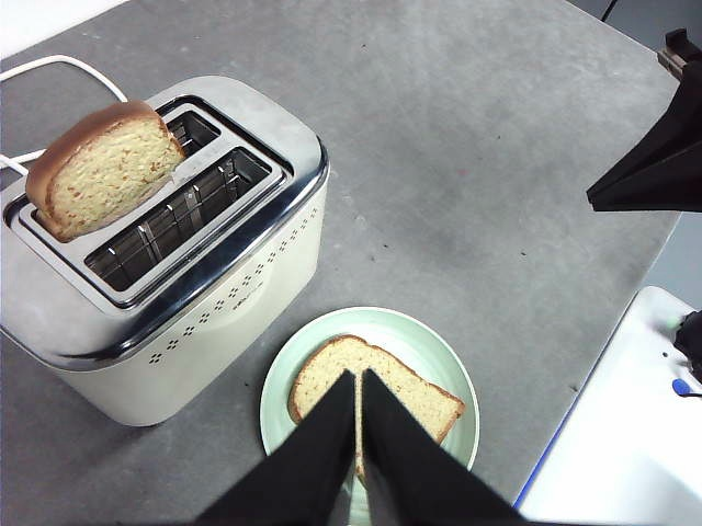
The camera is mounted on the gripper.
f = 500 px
### On the image's horizontal axis, does the plate at pixel (398, 333) fall left or right of the toaster?
right

### The bread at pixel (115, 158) narrower than 0.05 m? (Y/N)
N

### Horizontal position check: is the bread right or left of the plate at pixel (398, 333) in the image?
left

### If the bread were slid to the plate at pixel (398, 333), which way would it move in the image, down or up?
down

### Vertical direction only, in the image: which way is the toaster from the bread, up or down?
down

### Quick one: is the toaster closer to the lens than the plate at pixel (398, 333), or farther?
closer

### If the bread is the reference, is the plate at pixel (398, 333) closer to the camera or farther away?
farther

